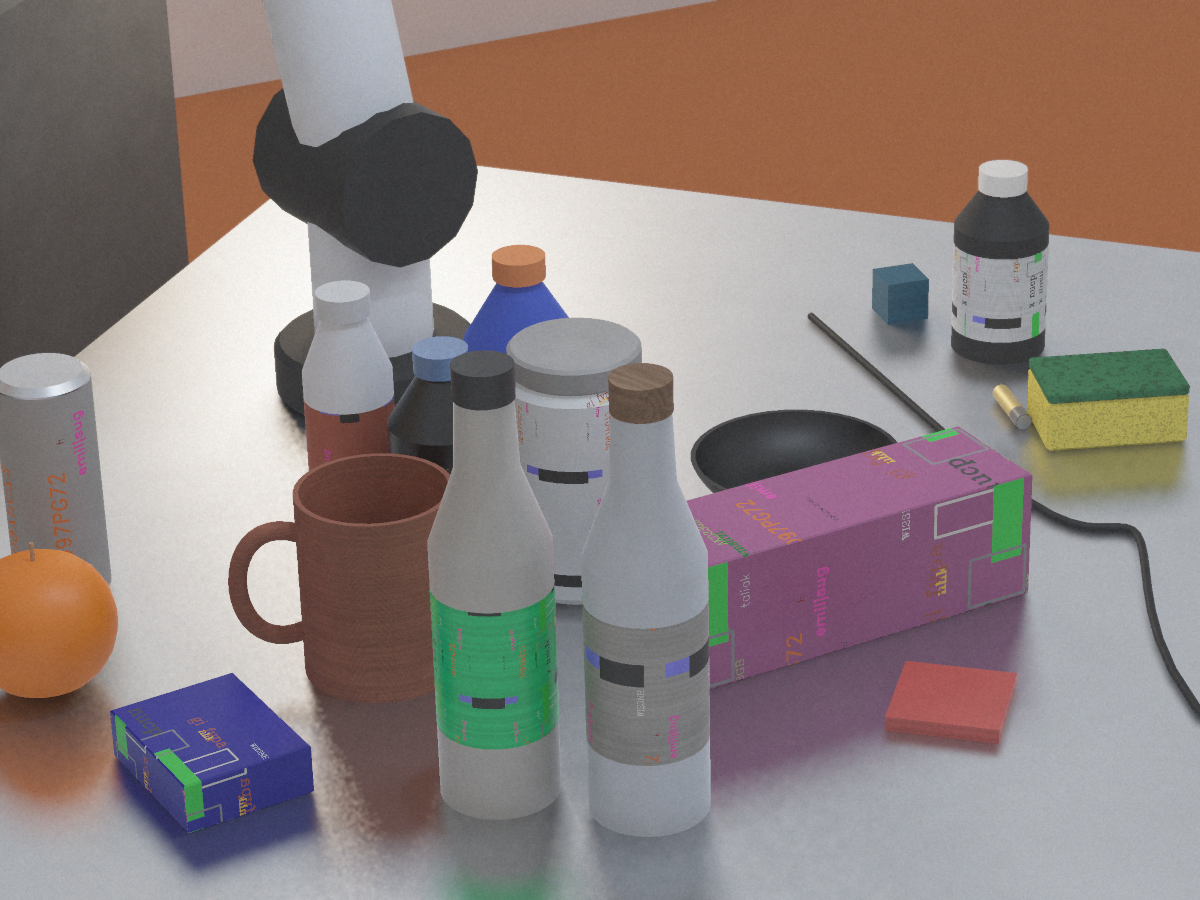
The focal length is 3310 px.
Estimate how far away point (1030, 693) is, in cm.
171.1
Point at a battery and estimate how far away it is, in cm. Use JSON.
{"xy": [1012, 407], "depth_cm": 199.6}
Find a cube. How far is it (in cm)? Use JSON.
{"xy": [900, 293], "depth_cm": 212.5}
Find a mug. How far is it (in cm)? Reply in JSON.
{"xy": [356, 575], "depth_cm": 168.6}
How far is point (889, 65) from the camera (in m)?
5.119
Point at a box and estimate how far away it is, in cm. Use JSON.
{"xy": [860, 550], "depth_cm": 173.6}
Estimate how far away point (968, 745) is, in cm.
166.7
